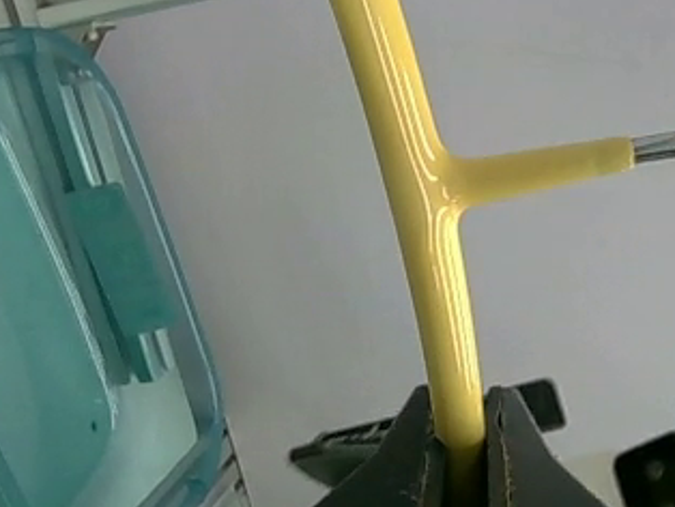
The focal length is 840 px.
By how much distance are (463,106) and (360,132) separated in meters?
0.097

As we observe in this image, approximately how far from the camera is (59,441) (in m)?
0.659

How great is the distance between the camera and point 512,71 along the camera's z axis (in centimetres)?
71.7

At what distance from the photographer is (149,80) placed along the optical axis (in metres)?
0.813

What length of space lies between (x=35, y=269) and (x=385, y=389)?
348 mm

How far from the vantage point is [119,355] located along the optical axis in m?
0.724

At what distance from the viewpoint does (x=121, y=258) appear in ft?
2.251

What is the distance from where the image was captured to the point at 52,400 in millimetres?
662

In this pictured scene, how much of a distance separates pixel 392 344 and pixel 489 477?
2.402 feet

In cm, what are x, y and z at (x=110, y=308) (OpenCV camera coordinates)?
(-18.0, 4.5, 70.8)

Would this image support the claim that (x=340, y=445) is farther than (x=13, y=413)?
No

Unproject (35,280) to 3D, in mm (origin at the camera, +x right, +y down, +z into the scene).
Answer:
(-223, 21, 663)

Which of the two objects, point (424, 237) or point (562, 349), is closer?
point (424, 237)

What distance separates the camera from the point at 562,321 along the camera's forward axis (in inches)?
30.25

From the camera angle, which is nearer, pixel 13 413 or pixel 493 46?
pixel 13 413

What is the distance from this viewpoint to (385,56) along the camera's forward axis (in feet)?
0.310

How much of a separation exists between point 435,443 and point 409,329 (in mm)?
711
